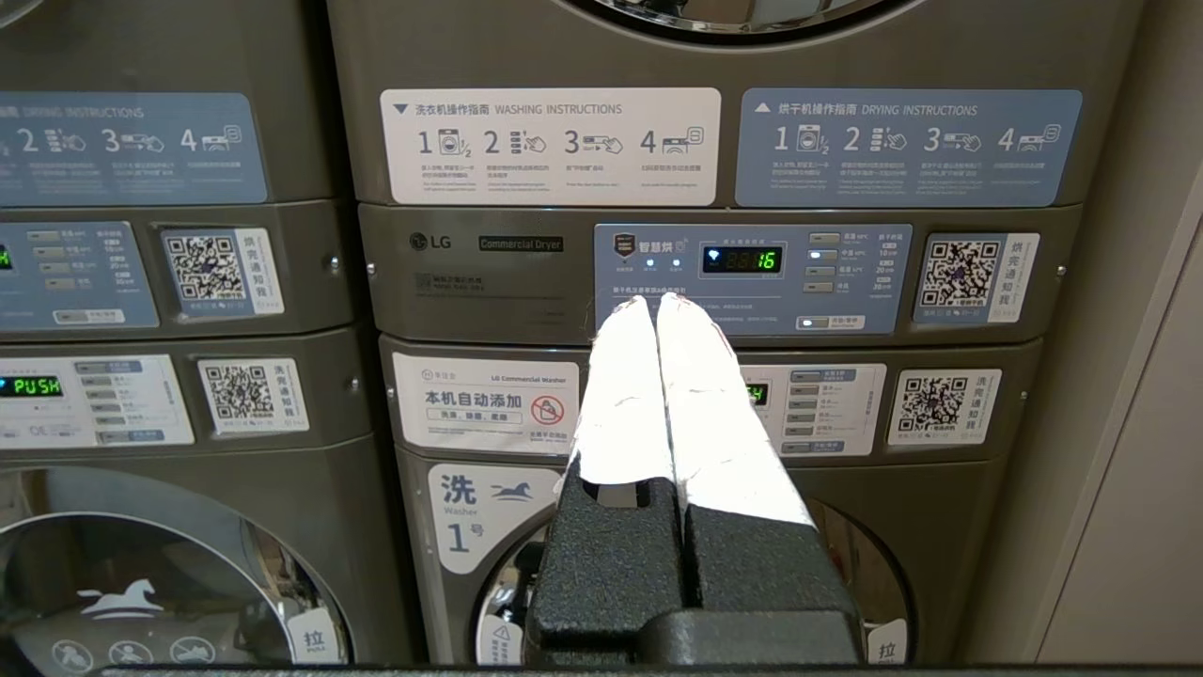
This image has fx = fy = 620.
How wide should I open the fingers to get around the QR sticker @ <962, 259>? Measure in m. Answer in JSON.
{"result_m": 0.066}

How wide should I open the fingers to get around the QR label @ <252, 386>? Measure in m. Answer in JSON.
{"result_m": 0.097}

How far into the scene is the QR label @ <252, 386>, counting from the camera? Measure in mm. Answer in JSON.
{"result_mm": 634}

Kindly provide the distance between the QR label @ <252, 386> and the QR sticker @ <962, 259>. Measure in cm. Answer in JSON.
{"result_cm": 70.6}

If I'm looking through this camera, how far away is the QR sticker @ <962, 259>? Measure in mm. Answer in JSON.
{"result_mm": 553}

